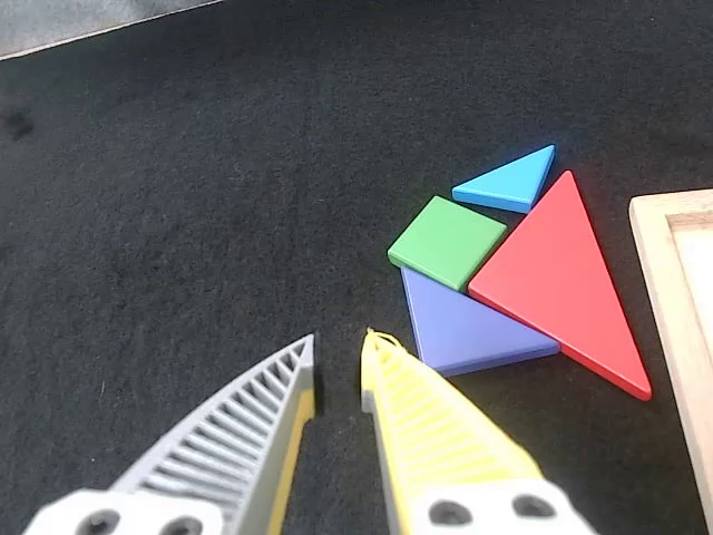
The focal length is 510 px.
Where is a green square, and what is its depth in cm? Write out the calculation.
Position in the image: (449, 239)
Edge pixels: (408, 227), (484, 259)
Span in the image = √((484 - 408)² + (259 - 227)²) = 82 px
Real span ≈ 3.4 cm
Distance = focal length · real span / span in the image = 510 · 3.4 / 82 = 21.1 cm
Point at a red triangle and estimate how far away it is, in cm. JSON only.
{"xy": [546, 278], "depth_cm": 18.7}
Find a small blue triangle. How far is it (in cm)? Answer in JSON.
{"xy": [510, 186], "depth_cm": 21.4}
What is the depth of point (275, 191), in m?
0.26
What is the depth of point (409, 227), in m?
0.21
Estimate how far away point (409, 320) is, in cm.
20.3
